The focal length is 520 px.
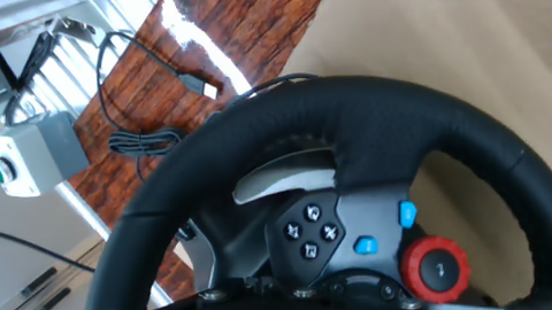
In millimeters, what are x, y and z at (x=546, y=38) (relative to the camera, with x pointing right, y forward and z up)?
(157, 307, 68)

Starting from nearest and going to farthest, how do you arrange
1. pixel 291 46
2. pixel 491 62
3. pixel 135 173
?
pixel 491 62, pixel 291 46, pixel 135 173

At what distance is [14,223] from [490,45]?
2059 millimetres

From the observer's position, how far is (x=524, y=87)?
1.071 ft

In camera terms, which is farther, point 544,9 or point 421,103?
point 544,9

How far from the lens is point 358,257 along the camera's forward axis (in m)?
0.276

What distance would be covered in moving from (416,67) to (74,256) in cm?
200.7

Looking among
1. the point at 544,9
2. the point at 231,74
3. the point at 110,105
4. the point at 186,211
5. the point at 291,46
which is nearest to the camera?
the point at 186,211

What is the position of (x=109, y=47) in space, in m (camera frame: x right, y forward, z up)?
(-0.162, 0.505, 0.105)

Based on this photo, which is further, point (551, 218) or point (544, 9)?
point (544, 9)

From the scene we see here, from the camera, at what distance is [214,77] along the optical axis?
455mm

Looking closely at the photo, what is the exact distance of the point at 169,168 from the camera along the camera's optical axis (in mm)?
261

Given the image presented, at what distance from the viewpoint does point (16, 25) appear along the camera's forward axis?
439 mm

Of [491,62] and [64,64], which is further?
[64,64]

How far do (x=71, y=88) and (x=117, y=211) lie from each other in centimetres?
16.4

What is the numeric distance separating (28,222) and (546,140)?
2069 millimetres

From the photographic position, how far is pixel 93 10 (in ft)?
1.608

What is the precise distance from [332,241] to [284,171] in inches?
2.33

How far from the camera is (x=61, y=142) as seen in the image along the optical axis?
1.922 feet

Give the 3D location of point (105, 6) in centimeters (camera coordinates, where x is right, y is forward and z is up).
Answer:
(-15.9, 48.0, 13.8)

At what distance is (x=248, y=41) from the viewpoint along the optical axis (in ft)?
1.374

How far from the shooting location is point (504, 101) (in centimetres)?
33.6
